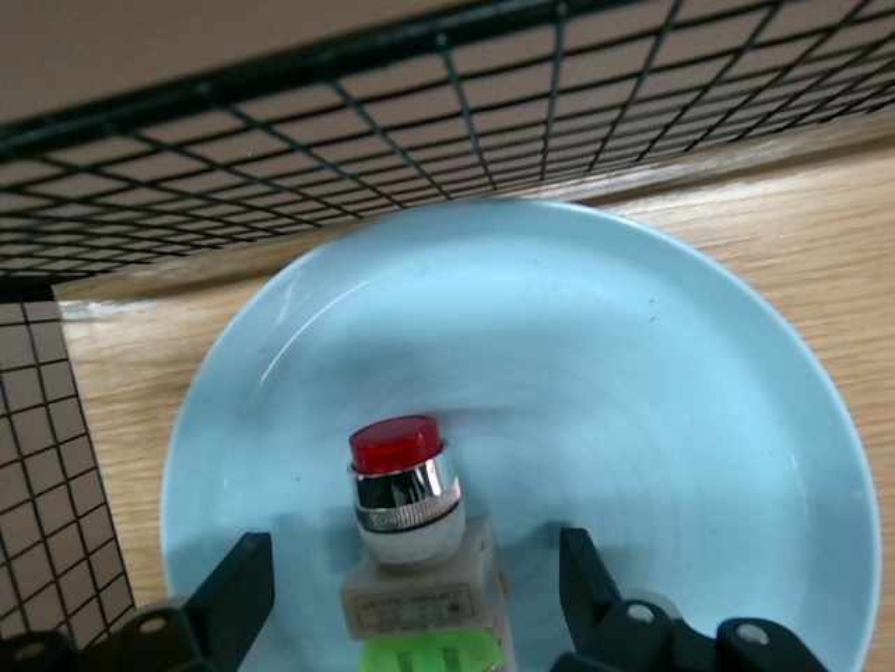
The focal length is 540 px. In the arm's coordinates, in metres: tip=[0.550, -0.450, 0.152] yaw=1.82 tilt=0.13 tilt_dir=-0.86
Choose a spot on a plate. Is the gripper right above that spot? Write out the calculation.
Plate: at (617, 391)
Where the gripper would land: (417, 547)
Offset right in the picture: about 0.058 m
Offset up in the picture: about 0.049 m
Picture right, in the arm's axes = (cos(yaw), sin(yaw)) = (cos(1.82), sin(1.82)) = (-0.247, 0.969)
Picture up, in the arm's axes = (-sin(yaw), cos(yaw)) = (-0.969, -0.247)
Move = offset right * picture right + offset up * picture up = 0.058 * (-0.247, 0.969) + 0.049 * (-0.969, -0.247) = (-0.062, 0.044) m
New position = tip + move = (0.550, -0.450) + (-0.062, 0.044) = (0.488, -0.406) m
Length of the move = sqrt((-0.062)^2 + 0.044^2) = 0.076 m
Lined up (within 0.02 m)? 0.076 >= 0.02, so no
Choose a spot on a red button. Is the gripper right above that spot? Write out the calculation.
Red button: at (396, 444)
Where the gripper would land: (417, 547)
Offset right in the picture: about 0.000 m
Offset up in the picture: about 0.040 m
Picture right, in the arm's axes = (cos(yaw), sin(yaw)) = (cos(1.82), sin(1.82)) = (-0.247, 0.969)
Picture up, in the arm's axes = (-sin(yaw), cos(yaw)) = (-0.969, -0.247)
Move = offset right * picture right + offset up * picture up = 0.000 * (-0.247, 0.969) + 0.040 * (-0.969, -0.247) = (-0.039, -0.010) m
New position = tip + move = (0.550, -0.450) + (-0.039, -0.010) = (0.511, -0.460) m
Length of the move = sqrt((-0.039)^2 + (-0.010)^2) = 0.040 m
Lined up (within 0.02 m)? 0.040 >= 0.02, so no
